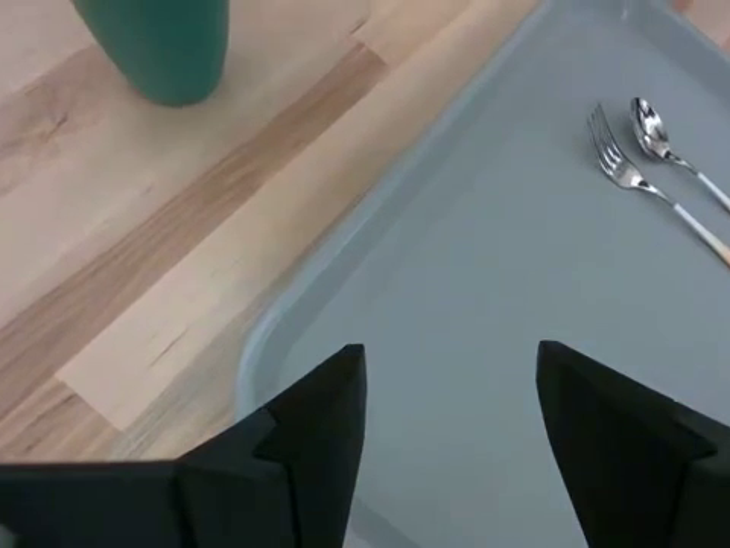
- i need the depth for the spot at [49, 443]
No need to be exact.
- 25 centimetres.
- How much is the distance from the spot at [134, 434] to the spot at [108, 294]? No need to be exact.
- 7 centimetres.
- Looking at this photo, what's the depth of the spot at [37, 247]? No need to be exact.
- 27 centimetres.
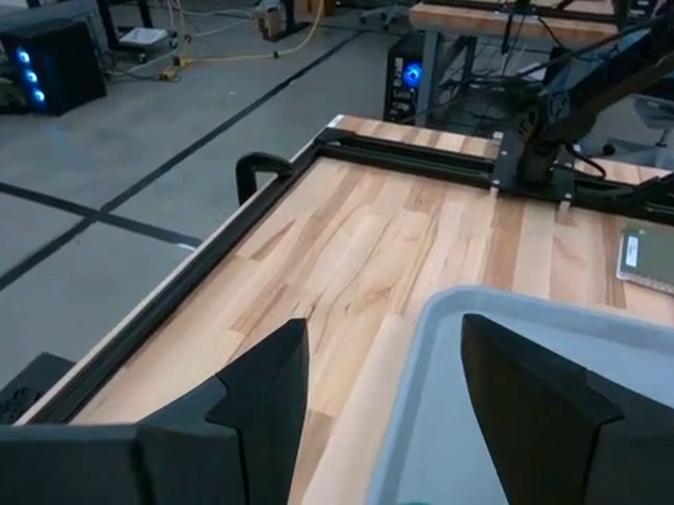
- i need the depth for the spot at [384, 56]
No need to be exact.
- 452 centimetres.
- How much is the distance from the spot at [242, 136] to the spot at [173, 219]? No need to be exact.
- 98 centimetres.
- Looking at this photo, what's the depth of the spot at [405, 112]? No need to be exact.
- 298 centimetres.
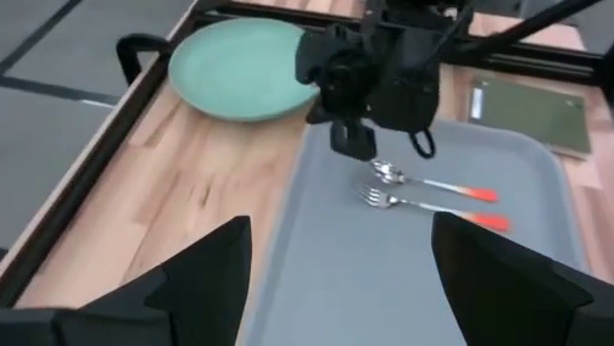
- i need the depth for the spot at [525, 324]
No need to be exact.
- 7 centimetres.
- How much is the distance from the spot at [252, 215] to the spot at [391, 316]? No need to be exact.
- 20 centimetres.
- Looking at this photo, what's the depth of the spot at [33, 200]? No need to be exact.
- 154 centimetres.
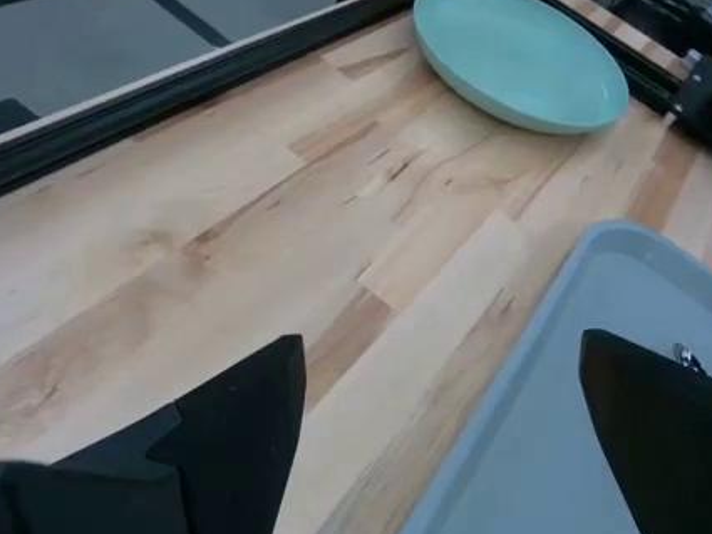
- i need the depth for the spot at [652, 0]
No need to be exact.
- 265 centimetres.
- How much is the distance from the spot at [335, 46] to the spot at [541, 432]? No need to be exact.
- 40 centimetres.
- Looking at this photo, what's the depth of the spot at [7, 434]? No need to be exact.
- 27 centimetres.
